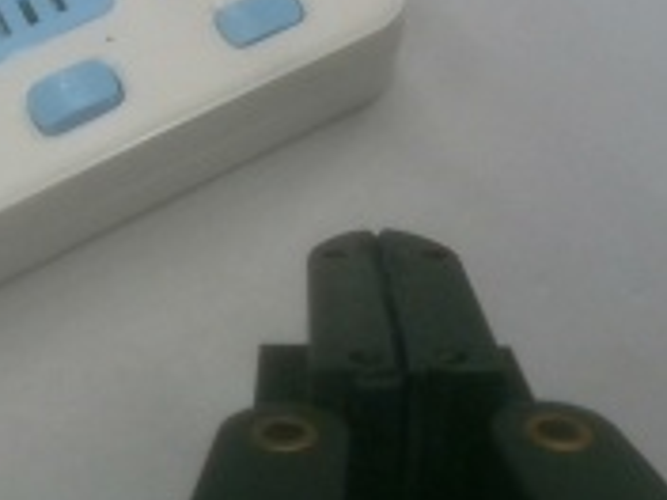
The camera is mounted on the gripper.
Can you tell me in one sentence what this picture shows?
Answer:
A dark, closed two-fingered gripper points over a pale surface toward part of a white object with light blue buttons.
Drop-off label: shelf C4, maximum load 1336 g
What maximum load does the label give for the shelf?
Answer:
The label gives a maximum load of 1336 g.
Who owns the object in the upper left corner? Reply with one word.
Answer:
Unknown
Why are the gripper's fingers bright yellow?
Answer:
The gripper's fingers aren't yellow; they are dark, close to black.
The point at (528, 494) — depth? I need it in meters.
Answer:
0.066 m
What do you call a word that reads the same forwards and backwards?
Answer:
It is called a palindrome.
